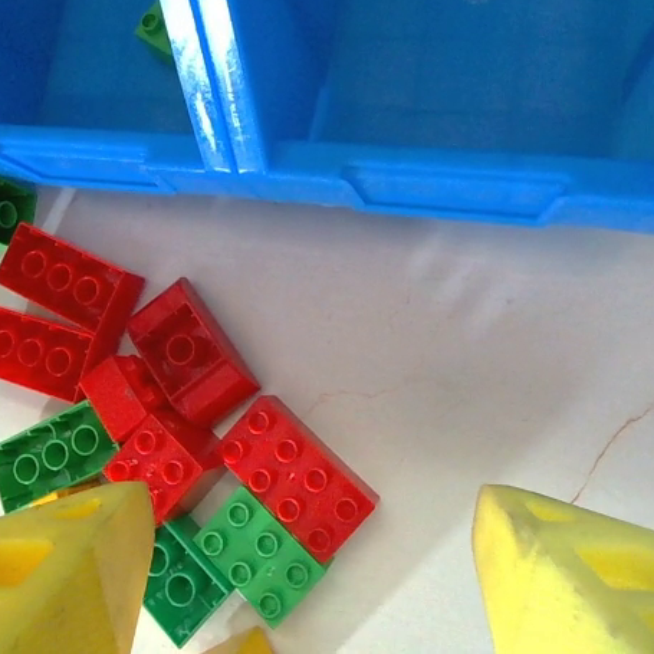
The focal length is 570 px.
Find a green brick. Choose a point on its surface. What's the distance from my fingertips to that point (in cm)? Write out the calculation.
Where the fingertips would meet: at (314, 511), depth ~ 9.4 cm
Green brick: at (259, 556), depth ~ 22.4 cm
Ahead = object depth - fingertip depth = 22.4 - 9.4 = 13.0 cm
Right of the fingertips ~ -2.0 cm
Down from the fingertips ~ 6.5 cm
Straight-line distance = sqrt(ahead**2 + right**2 + down**2) = sqrt(13.0**2 + (-2.0)**2 + 6.5**2) = 14.7 cm
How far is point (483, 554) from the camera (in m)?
0.09
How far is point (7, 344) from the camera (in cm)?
26.2
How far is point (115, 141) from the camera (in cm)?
22.1
